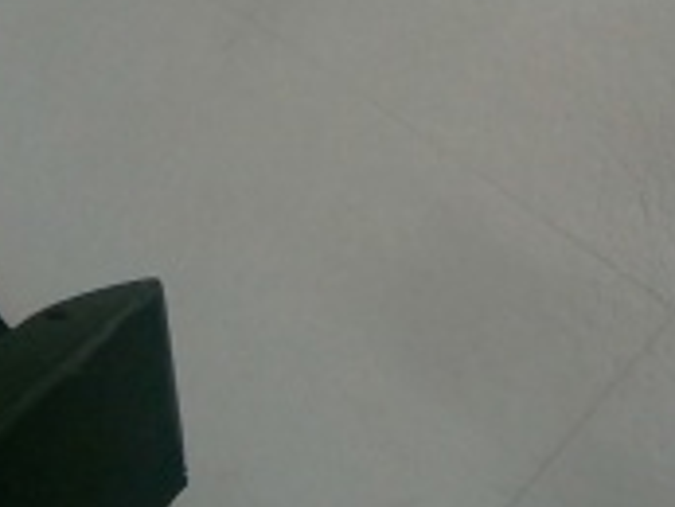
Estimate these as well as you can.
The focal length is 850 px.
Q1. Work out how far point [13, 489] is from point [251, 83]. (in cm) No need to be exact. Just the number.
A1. 20

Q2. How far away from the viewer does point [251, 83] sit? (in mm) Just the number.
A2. 259

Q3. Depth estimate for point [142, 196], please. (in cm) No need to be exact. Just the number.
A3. 25

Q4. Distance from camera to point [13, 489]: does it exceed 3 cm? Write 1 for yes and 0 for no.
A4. 1

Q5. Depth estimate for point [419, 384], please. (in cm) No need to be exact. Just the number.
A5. 19

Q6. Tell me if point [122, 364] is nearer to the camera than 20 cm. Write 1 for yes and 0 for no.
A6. 1

